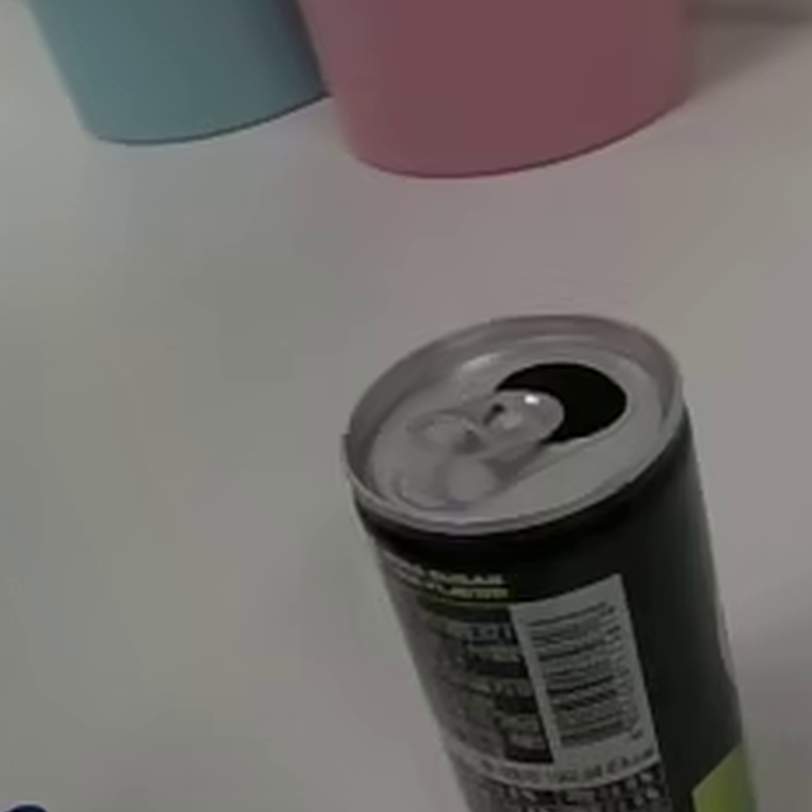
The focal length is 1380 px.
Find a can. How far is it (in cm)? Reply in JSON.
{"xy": [540, 540], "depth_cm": 18.9}
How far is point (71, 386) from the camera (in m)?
0.448
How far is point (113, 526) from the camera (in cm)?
37.9
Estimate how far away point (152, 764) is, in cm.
30.5
